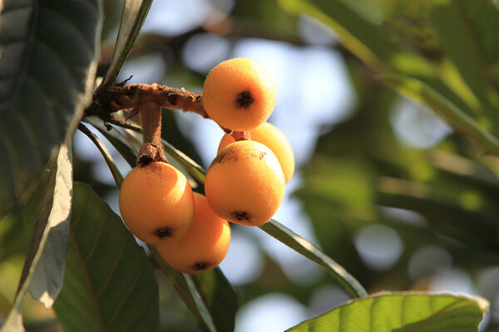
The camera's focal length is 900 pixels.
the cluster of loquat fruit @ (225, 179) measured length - 9.5 cm
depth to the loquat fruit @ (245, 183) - 40.6 cm
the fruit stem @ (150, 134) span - 2.9 cm
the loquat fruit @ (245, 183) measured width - 3.6 cm
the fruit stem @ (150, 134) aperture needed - 0.9 cm
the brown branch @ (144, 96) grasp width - 0.9 cm
